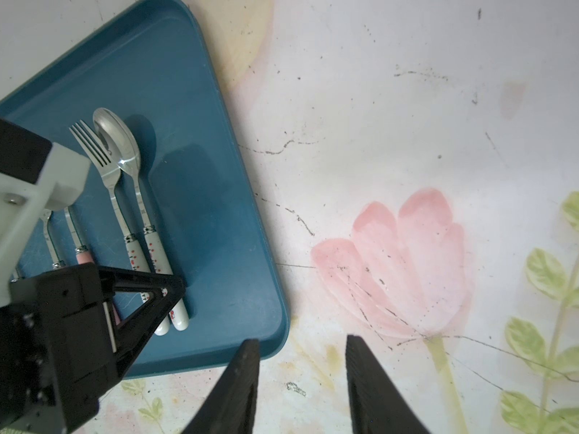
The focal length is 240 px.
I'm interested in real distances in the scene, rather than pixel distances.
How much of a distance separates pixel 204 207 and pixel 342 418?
0.200m

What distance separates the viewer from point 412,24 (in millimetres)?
144

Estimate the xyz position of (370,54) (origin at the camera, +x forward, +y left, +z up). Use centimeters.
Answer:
(15.3, -5.3, 9.8)

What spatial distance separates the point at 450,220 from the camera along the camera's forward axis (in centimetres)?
15.4

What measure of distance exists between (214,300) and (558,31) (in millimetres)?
281

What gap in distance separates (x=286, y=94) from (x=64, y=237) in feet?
0.840

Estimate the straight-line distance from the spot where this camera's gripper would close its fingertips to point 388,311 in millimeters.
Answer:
106

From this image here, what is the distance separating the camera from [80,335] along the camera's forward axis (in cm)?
13.0

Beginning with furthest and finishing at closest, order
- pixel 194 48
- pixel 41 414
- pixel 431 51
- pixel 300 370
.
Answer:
pixel 300 370
pixel 194 48
pixel 431 51
pixel 41 414

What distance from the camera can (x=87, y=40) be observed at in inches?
7.96

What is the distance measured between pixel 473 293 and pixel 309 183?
130 millimetres

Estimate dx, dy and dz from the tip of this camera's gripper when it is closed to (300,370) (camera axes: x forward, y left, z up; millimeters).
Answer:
(112, -5, -72)

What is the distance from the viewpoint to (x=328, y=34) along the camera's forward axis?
15.9 centimetres

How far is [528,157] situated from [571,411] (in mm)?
156

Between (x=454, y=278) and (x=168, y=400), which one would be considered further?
(x=168, y=400)

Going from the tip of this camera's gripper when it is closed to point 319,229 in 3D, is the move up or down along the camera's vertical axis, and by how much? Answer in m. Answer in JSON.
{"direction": "up", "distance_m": 0.041}

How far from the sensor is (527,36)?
0.129 meters

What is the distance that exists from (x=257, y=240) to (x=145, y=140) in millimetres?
124

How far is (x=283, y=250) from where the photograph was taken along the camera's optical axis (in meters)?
0.192

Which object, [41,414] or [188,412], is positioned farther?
[188,412]

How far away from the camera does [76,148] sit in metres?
0.231

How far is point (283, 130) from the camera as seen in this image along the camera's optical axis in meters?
0.177

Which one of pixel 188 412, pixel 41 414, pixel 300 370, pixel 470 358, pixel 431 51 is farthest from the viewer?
pixel 188 412

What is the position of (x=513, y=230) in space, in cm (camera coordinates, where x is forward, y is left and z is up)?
(14.4, -13.9, -0.8)

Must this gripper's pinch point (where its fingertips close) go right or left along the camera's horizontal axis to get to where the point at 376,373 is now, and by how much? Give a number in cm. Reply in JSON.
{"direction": "right", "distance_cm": 2.1}

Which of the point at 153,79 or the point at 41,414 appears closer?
the point at 41,414

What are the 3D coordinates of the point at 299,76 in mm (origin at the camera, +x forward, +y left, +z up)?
(168, -7, 92)
